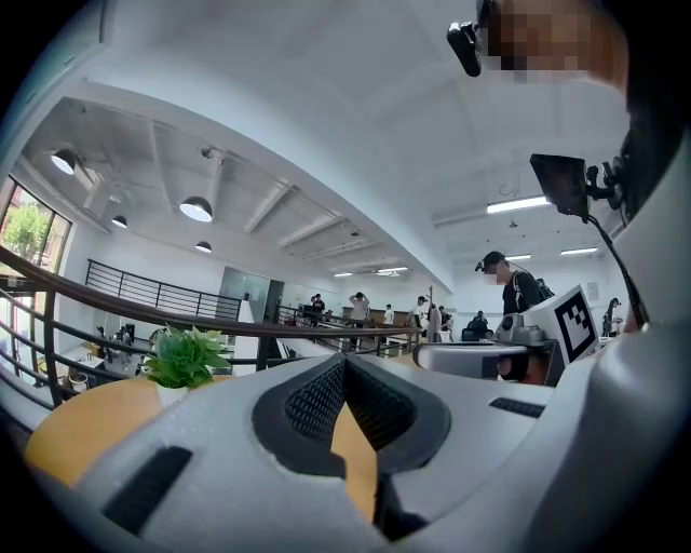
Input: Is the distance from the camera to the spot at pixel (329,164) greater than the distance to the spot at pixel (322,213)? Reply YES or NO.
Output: NO
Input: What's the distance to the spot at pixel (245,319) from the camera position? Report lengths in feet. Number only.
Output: 15.7
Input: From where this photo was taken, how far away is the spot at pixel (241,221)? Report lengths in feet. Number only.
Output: 16.6
